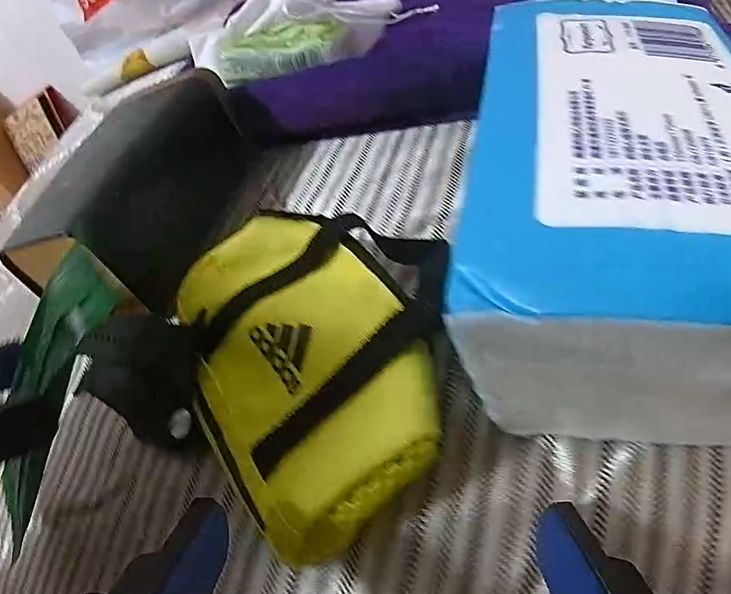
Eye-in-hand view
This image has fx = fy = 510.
Operator: Find the depth of the blue tissue pack at (x=652, y=203). I need it in centimetres.
Robot: 8.8 cm.
Operator: Tell me which of the point at (x=9, y=327) and the point at (x=413, y=411) sits nearer to the lens.
Robot: The point at (x=413, y=411).
Operator: If I'm looking through this camera, how far away is the point at (x=520, y=375) in centimetres?
Robot: 10.0 cm.
Operator: distance camera the point at (x=298, y=133)
I need it in centimetres.
Robot: 25.6 cm.
Operator: Which one is deeper in the image, the point at (x=602, y=52) or the point at (x=104, y=159)?
Robot: The point at (x=104, y=159).
